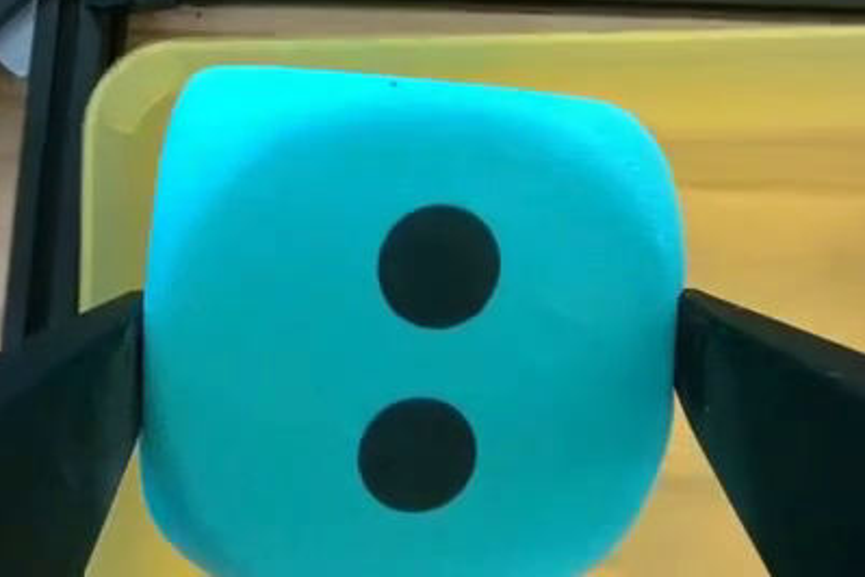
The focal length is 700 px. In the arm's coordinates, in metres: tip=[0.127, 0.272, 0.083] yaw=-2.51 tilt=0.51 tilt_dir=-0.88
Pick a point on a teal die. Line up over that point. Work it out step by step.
Teal die: pixel (408, 348)
Where the gripper would land: (415, 315)
Error right in the picture ≈ -0.001 m
Error up in the picture ≈ -0.005 m
Picture right, in the arm's axes = (cos(yaw), sin(yaw)) = (cos(-2.51), sin(-2.51)) = (-0.807, -0.590)
Picture up, in the arm's axes = (-sin(yaw), cos(yaw)) = (0.590, -0.807)
Move = error right * picture right + error up * picture up = -0.001 * (-0.807, -0.590) + (-0.005) * (0.590, -0.807) = (-0.002, 0.005) m
New position = tip + move = (0.127, 0.272) + (-0.002, 0.005) = (0.125, 0.277) m
Length of the move = sqrt((-0.002)^2 + 0.005^2) = 0.005 m
Lined up already (within 0.02 m)? 0.005 < 0.02, so yes
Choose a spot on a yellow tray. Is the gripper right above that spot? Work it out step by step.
Yellow tray: pixel (824, 122)
Where the gripper would land: (415, 315)
Error right in the picture ≈ 0.124 m
Error up in the picture ≈ 0.052 m
Picture right, in the arm's axes = (cos(yaw), sin(yaw)) = (cos(-2.51), sin(-2.51)) = (-0.807, -0.590)
Picture up, in the arm's axes = (-sin(yaw), cos(yaw)) = (0.590, -0.807)
Move = error right * picture right + error up * picture up = 0.124 * (-0.807, -0.590) + 0.052 * (0.590, -0.807) = (-0.069, -0.115) m
New position = tip + move = (0.127, 0.272) + (-0.069, -0.115) = (0.058, 0.157) m
Length of the move = sqrt((-0.069)^2 + (-0.115)^2) = 0.134 m
Lined up (within 0.02 m)? 0.134 >= 0.02, so no
